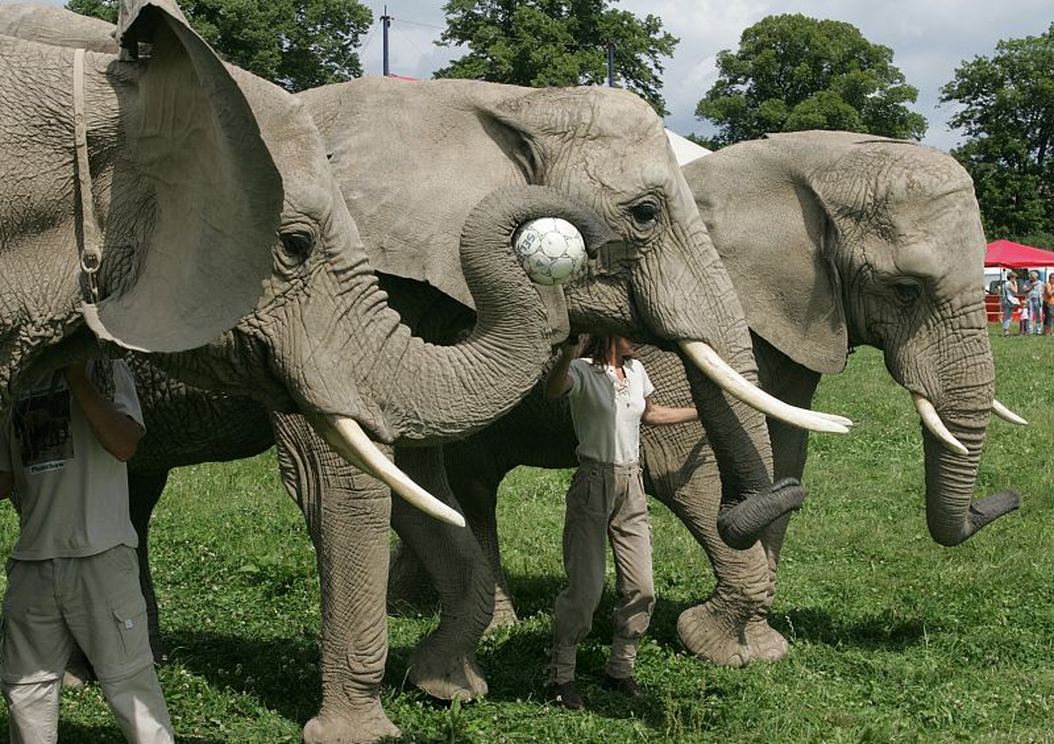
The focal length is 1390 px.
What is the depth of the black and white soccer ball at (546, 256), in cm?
418.0
